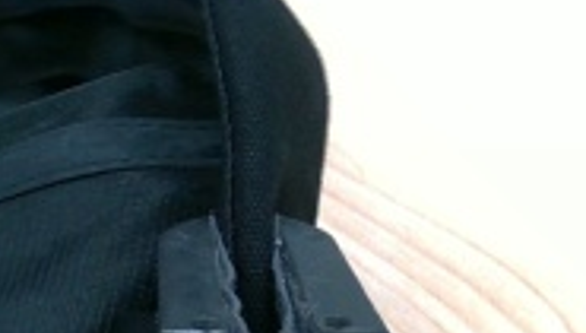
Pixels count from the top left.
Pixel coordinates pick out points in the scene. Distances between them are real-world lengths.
Say how far the spot at pixel (369, 217) is from the spot at pixel (321, 245). Roughly is fine. Answer in a sentence.
The direct distance between the spot at pixel (369, 217) and the spot at pixel (321, 245) works out to 13 cm.

Depth to the spot at pixel (340, 68), please. Roughly is fine. Answer in a sentence.
From where the picture was taken, the spot at pixel (340, 68) is about 29 cm away.

How far does the spot at pixel (369, 217) lie from the point of view of this shot? Roughly is fine. Answer in a sentence.
The spot at pixel (369, 217) is at a depth of 23 cm.

What's the front-to-back distance from the spot at pixel (321, 245) to the spot at pixel (416, 58), relative to the camera? Roughly is fine. Answer in a sentence.
In this image, the spot at pixel (416, 58) is behind the spot at pixel (321, 245) by roughly 19 cm.

Camera distance of the spot at pixel (83, 58)? Roughly is fine. Answer in a sentence.
The camera is separated from the spot at pixel (83, 58) by 20 cm.

Calculate the distance from the spot at pixel (39, 65) to the spot at pixel (169, 26). Roughly is fine. Answer in a sentence.
A string stretched from the spot at pixel (39, 65) to the spot at pixel (169, 26) would measure 5 cm.

How far would I have to move to get from the spot at pixel (83, 58) to the spot at pixel (416, 58) in a straight line? Roughly is fine. Answer in a sentence.
Between the spot at pixel (83, 58) and the spot at pixel (416, 58), the distance is 15 cm.

